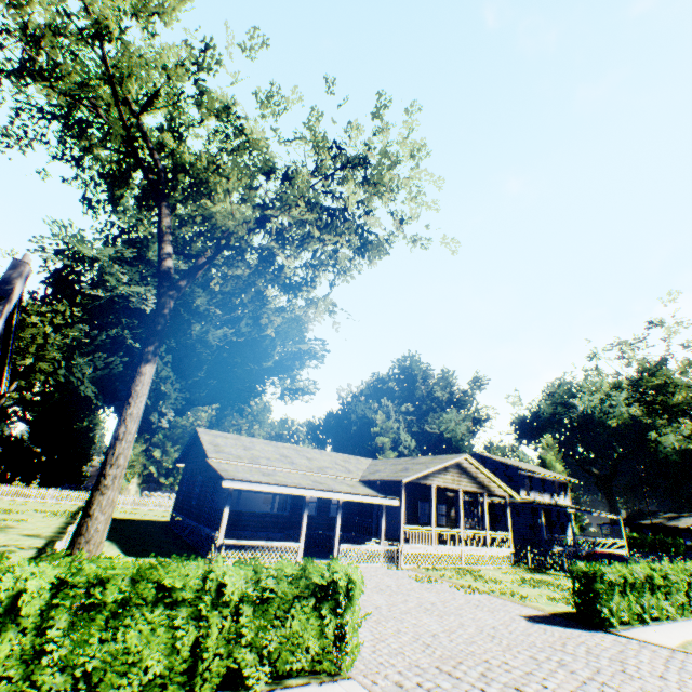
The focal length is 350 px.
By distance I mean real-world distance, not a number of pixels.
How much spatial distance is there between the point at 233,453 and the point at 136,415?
41.0 feet

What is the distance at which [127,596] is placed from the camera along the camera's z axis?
5.21 meters

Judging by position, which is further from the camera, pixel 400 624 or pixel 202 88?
pixel 202 88

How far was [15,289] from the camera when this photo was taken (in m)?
16.5

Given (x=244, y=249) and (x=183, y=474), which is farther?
(x=183, y=474)

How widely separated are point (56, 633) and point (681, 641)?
1630 cm

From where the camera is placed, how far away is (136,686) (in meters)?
4.81

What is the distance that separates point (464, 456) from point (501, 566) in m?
7.58

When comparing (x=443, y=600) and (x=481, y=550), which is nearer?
(x=443, y=600)

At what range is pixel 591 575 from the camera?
472 inches

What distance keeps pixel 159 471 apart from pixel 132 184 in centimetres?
6519

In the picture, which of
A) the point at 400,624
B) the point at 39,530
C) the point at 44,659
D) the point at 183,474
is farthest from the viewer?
the point at 183,474

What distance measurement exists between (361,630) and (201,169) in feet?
59.1

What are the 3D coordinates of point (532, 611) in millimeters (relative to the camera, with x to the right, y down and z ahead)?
(6877, 9788, 12758)

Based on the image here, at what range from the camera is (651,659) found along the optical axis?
355 inches

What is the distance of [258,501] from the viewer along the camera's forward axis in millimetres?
30281

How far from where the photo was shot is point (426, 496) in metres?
27.8

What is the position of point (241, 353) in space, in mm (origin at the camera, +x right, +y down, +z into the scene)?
(-15012, 1011, 49781)

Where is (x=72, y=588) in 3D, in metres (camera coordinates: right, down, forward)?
(-4.09, 3.63, 5.18)

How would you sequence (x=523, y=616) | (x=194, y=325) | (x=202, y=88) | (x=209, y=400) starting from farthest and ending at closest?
1. (x=209, y=400)
2. (x=194, y=325)
3. (x=523, y=616)
4. (x=202, y=88)

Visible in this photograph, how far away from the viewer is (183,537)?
21172 mm

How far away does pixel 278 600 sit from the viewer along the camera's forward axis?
6332mm

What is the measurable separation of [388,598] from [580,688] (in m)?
6.71
